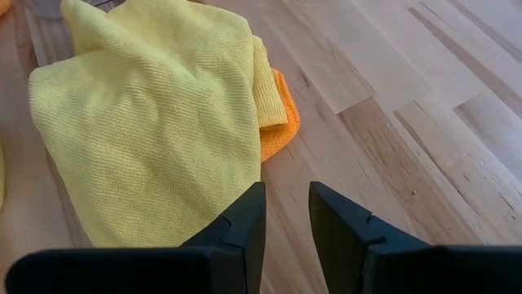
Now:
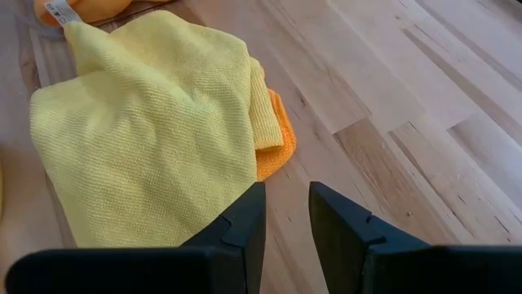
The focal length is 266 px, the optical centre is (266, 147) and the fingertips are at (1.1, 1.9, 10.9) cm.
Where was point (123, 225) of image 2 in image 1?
[127, 204]
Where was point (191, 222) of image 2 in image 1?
[195, 200]
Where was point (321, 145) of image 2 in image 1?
[325, 125]
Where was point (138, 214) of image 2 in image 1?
[141, 192]
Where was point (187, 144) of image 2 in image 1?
[190, 121]
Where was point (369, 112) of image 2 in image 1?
[374, 91]
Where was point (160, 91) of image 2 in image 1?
[161, 67]
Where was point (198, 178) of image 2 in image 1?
[202, 155]
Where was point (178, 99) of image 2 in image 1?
[180, 76]
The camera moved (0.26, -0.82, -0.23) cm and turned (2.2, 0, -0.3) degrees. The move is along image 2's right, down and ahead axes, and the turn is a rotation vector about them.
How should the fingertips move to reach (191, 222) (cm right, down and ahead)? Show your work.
Match in image 1: (195, 200)
Lens distortion: small
Corrected for the turn = (195, 200) rotated by (-2.2, 0, 0.3) degrees = (194, 210)
Shift in y = 210 - 222 = -12 px
Pixels from centre = 210 - 147 = 63 px
Depth = (focal length × move down - pixels from centre × move ahead) / shift = (266 × (-0.82) - 63 × (-0.23)) / (-12) = (-218.12 - (-14.49)) / (-12) = -203.63 / (-12) = 17.0 cm
Right of the camera = (x - centre x) × depth / focal length = (191 - 266) × 17.0 / 266 = -4.8 cm
Down from the camera = (y - centre y) × depth / focal length = (222 - 147) × 17.0 / 266 = 4.8 cm
Offset = (right, down, depth) - fingertips = (-4.8, 4.8, 17.0) - (1.1, 1.9, 10.9) = (-5.9, 2.9, 6.1) cm
If I closed now, would that point be between the fingertips? no
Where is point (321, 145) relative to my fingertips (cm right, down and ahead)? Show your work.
Match in image 1: (325, 125)
Lens distortion: small
Corrected for the turn = (325, 125) rotated by (-2.2, 0, 0.3) degrees = (325, 136)
Shift in y = 136 - 145 = -9 px, too small to triangulate
Depth by eye ≈ 22.9 cm
Right of the camera = (x - centre x) × depth / focal length = (321 - 266) × 22.9 / 266 = 4.7 cm
Down from the camera = (y - centre y) × depth / focal length = (145 - 147) × 22.9 / 266 = -0.2 cm
Offset = (right, down, depth) - fingertips = (4.7, -0.2, 22.9) - (1.1, 1.9, 10.9) = (3.6, -2.1, 12.0) cm
If I closed now, would that point be between the fingertips? no
